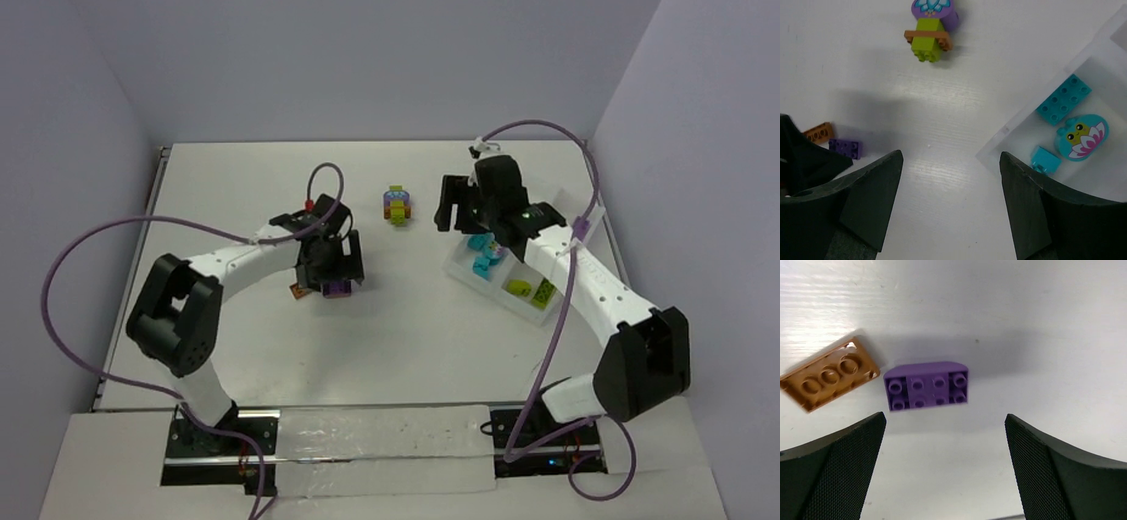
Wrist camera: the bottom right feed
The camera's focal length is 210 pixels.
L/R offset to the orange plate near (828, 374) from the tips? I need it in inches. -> left 3.4 in
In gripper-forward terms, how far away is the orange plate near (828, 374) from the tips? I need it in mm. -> around 28 mm
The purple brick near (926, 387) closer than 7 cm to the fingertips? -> yes
